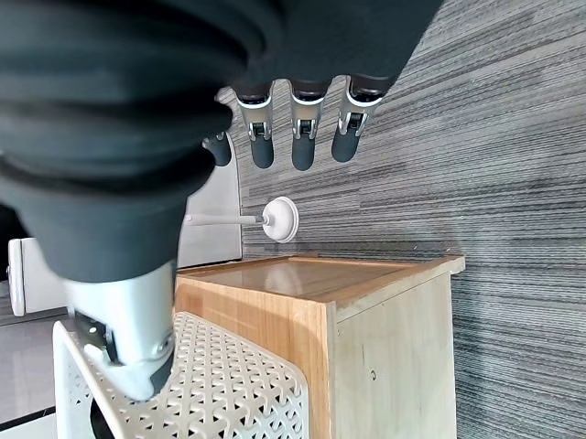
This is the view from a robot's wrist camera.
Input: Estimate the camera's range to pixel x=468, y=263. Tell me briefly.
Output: Pixel x=468, y=263 appears at a camera distance of 516 millimeters.
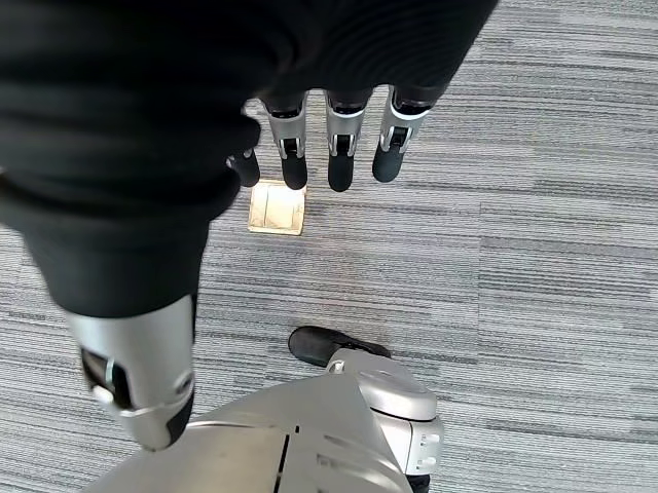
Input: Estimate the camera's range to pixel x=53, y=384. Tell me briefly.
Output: Pixel x=53, y=384 appears at a camera distance of 620 millimeters.
